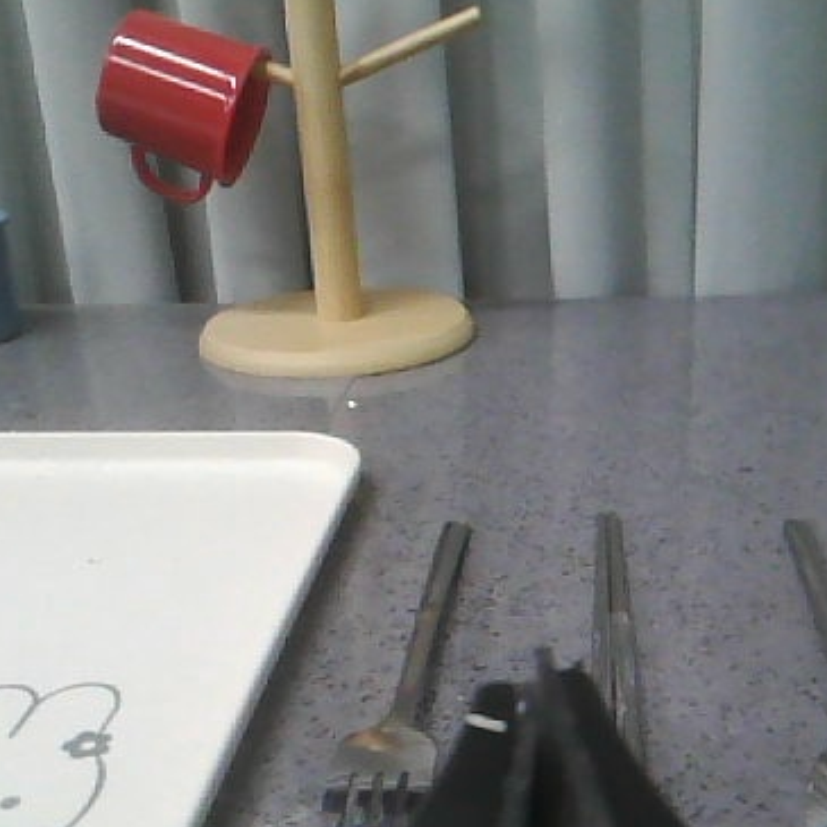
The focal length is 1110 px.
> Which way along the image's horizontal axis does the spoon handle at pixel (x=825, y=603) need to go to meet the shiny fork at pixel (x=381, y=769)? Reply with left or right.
left
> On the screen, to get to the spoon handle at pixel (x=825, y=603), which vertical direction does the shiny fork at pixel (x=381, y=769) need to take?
up
